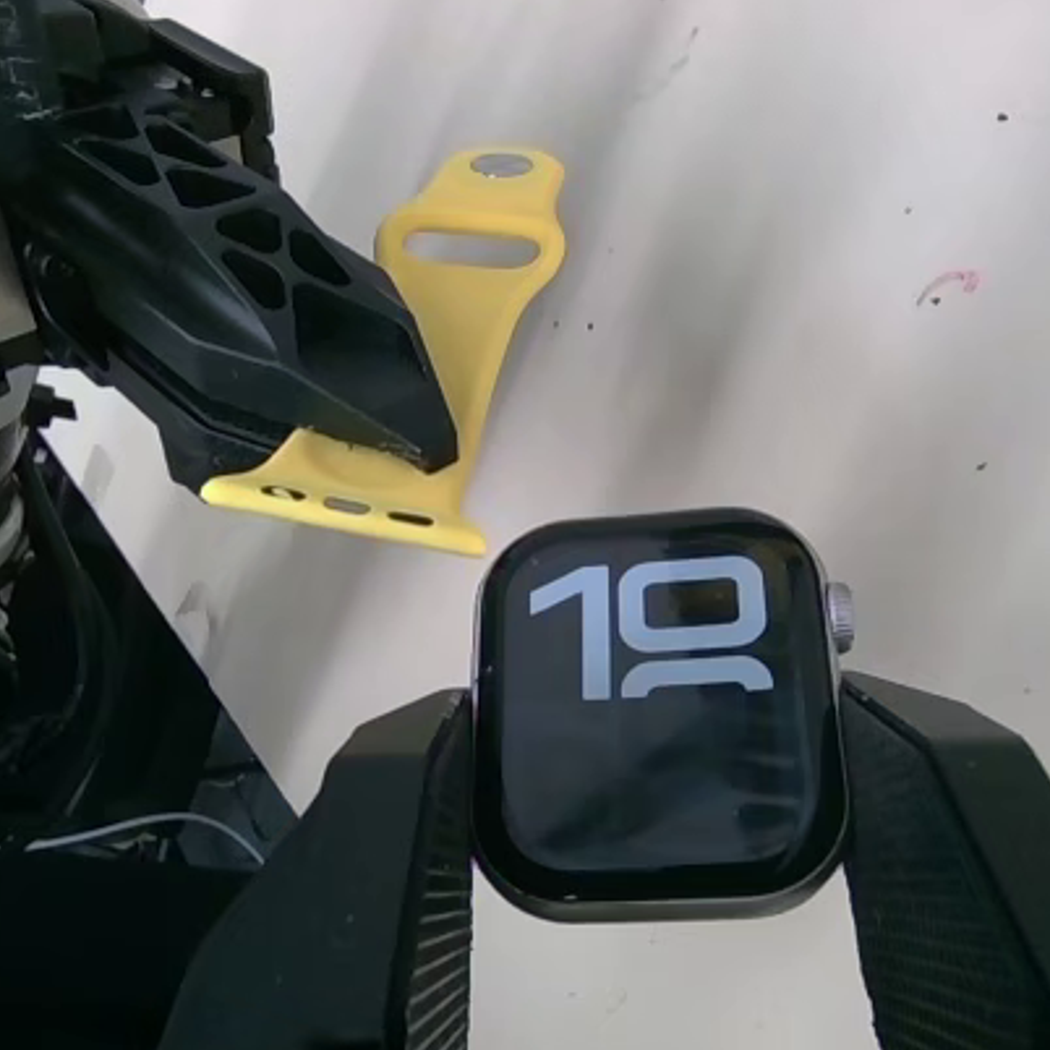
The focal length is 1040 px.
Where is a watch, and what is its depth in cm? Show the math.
Pixel: (664, 714)
Opposite edges: (648, 515), (665, 919)
Span in the image = sqrt((665 - 648)**2 + (919 - 515)**2) = 404 px
Actual span ~ 4.0 cm
Depth = focal length * actual span / span in the image = 1040 * 4.0 / 404 = 10.3 cm
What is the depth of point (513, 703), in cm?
10.0
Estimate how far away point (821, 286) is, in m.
0.21
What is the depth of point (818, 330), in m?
0.21
